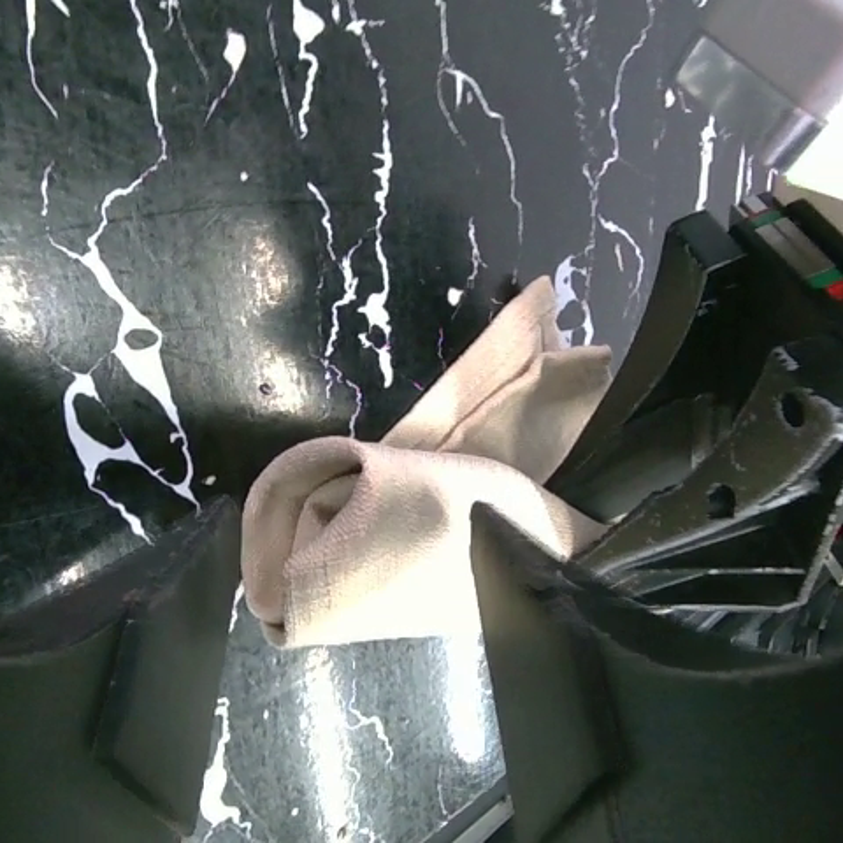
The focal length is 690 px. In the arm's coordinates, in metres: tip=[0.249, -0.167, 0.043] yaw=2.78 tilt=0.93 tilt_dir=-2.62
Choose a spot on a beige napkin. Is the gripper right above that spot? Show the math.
Beige napkin: pixel (355, 534)
Going straight down, the gripper lands at: (283, 486)
Error right in the image ≈ 0.005 m
Error up in the image ≈ -0.007 m
Image right, in the arm's axes = (cos(yaw), sin(yaw)) = (cos(2.78), sin(2.78)) = (-0.935, 0.354)
Image up, in the arm's axes = (-sin(yaw), cos(yaw)) = (-0.354, -0.935)
Move = error right * image right + error up * image up = 0.005 * (-0.935, 0.354) + (-0.007) * (-0.354, -0.935) = (-0.002, 0.008) m
Goal = tip + move = (0.249, -0.167) + (-0.002, 0.008) = (0.247, -0.159) m
Distance to move = sqrt((-0.002)^2 + 0.008^2) = 0.008 m
Lined up (within 0.02 m)? 0.008 < 0.02, so yes
